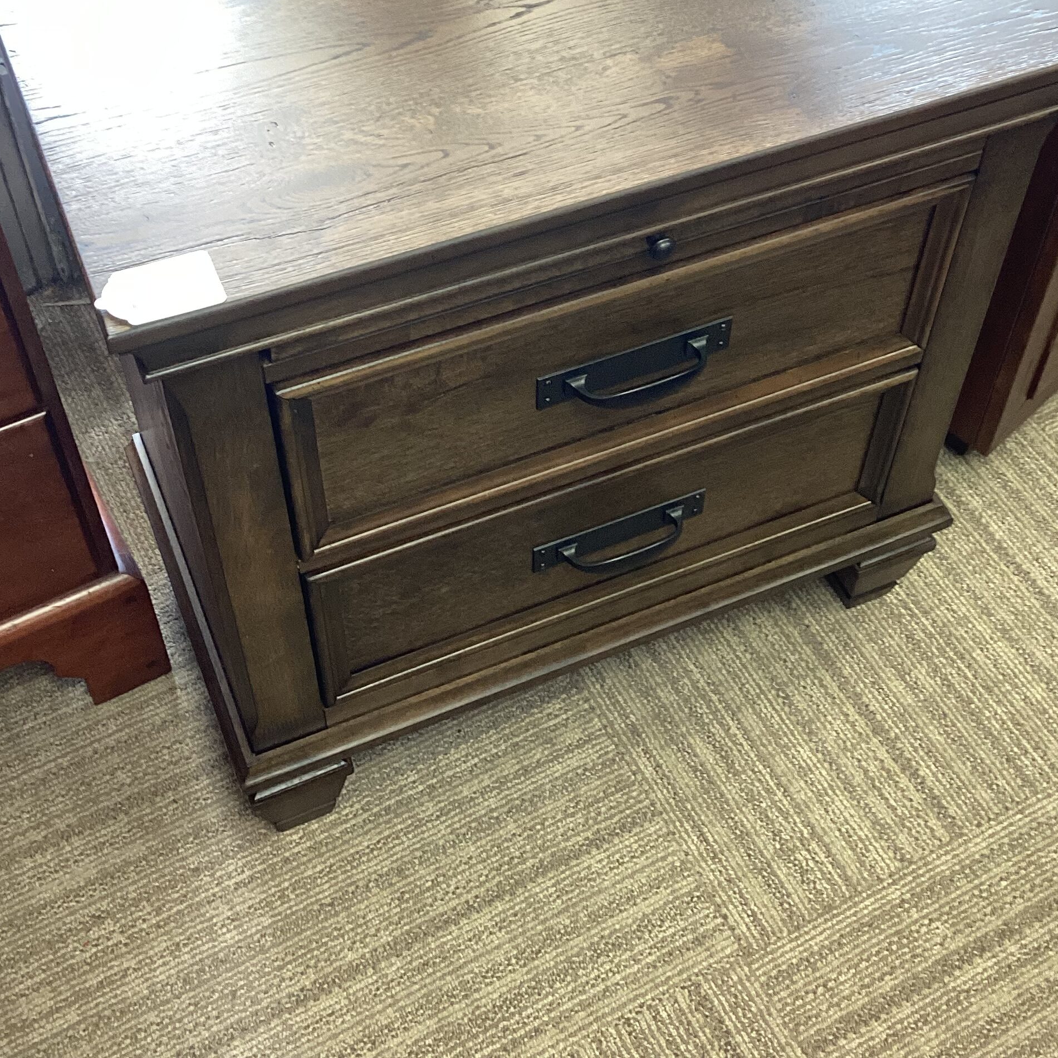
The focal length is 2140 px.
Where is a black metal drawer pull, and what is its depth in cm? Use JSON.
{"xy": [633, 367], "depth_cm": 157.4}
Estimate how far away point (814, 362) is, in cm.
169.3
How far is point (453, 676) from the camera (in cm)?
177.7
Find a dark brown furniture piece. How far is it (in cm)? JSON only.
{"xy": [548, 240], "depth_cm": 143.9}
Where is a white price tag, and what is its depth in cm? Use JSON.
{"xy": [162, 289], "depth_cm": 134.9}
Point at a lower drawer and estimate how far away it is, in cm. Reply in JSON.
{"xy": [601, 532], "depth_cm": 173.0}
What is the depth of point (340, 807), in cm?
186.1
